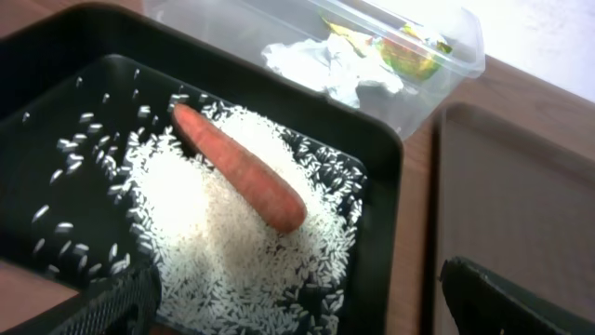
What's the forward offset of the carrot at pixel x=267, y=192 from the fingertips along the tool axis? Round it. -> 4 inches
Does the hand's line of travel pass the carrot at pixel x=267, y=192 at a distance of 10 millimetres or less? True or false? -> false
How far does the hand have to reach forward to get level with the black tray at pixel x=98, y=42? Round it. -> 8 inches
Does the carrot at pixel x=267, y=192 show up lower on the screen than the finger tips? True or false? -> false
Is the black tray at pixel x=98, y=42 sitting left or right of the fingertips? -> left
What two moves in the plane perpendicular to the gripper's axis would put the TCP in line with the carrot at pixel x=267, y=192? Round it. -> 1 inch left, 1 inch down
